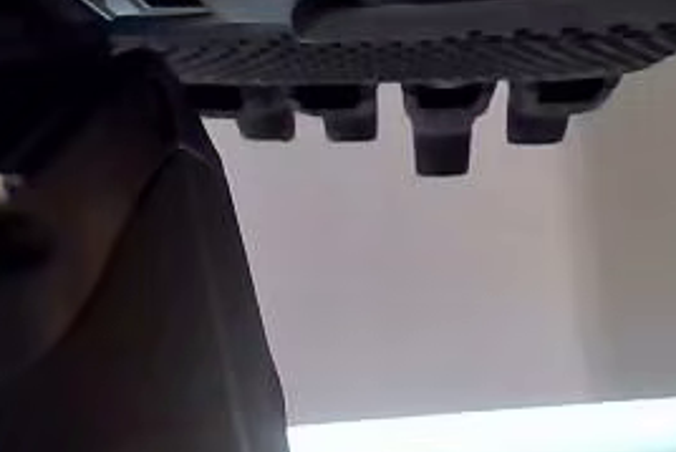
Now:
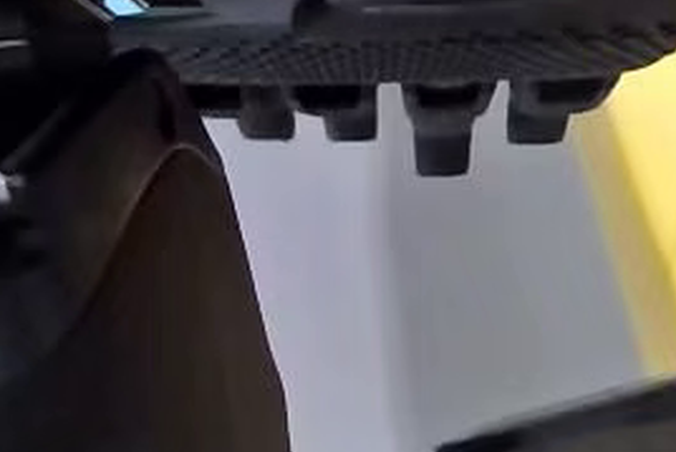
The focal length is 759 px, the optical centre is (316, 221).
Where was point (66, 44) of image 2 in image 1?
on the gripper
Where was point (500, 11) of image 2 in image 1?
on the gripper
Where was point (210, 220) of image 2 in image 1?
on the gripper
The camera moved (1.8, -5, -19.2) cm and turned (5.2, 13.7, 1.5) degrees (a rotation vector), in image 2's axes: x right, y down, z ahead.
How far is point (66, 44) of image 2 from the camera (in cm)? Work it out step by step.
In image 1: it moves with the camera, so can't triangulate
Depth by eye ≈ 6.2 cm
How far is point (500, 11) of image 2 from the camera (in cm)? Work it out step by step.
In image 1: it moves with the camera, so can't triangulate
Depth by eye ≈ 6.7 cm
